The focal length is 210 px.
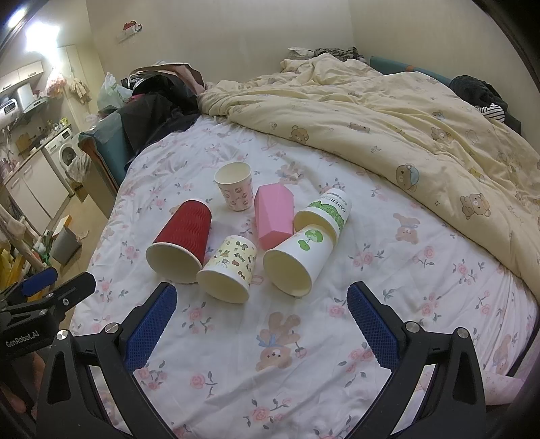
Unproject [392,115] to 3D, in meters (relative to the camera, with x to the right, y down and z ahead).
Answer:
(0.396, -0.331, 0.475)

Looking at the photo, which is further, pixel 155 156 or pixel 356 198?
pixel 155 156

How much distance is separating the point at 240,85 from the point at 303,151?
0.865 m

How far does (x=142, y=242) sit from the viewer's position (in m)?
0.361

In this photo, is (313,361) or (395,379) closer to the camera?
(395,379)

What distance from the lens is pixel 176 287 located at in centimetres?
29.2

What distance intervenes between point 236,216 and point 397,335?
339 millimetres

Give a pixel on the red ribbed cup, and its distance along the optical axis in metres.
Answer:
(182, 241), 0.256 metres

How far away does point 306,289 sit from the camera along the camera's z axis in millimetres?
233

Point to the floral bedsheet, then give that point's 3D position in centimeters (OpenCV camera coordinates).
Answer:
(387, 297), at (16.5, 9.5, 22.3)

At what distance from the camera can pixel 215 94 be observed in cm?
79.9

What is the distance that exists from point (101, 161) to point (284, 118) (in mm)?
550

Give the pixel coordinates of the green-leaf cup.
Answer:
(299, 258)

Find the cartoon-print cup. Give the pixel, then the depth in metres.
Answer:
(231,266), 0.237 metres

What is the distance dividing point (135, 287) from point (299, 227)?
0.285 meters

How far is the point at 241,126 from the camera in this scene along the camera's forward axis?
0.675 m

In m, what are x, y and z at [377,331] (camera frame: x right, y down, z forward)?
(0.051, 0.046, 0.072)

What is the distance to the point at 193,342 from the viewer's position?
230mm

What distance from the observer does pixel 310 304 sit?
247mm

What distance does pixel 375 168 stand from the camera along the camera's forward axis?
361mm
